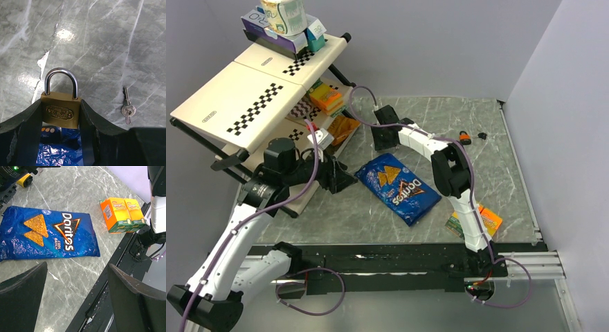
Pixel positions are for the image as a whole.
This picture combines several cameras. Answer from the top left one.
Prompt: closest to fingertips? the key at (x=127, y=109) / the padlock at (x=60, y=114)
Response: Nearer: the padlock

